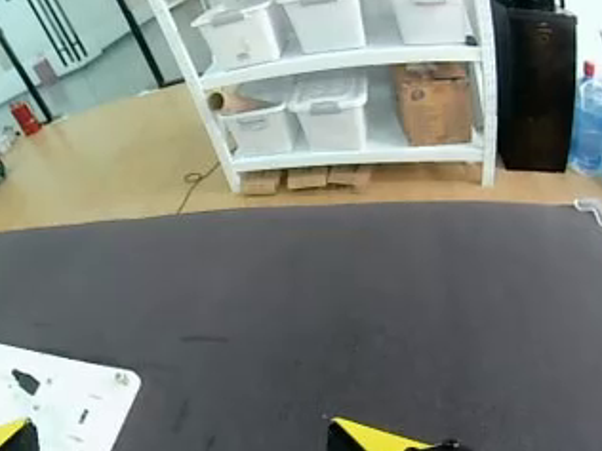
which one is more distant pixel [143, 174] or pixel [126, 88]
pixel [126, 88]
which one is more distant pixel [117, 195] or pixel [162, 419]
pixel [117, 195]
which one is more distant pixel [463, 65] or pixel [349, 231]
pixel [463, 65]
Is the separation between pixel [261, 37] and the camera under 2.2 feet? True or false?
false
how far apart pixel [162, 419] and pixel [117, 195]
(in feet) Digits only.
6.1
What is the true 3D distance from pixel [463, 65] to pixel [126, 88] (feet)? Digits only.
8.9
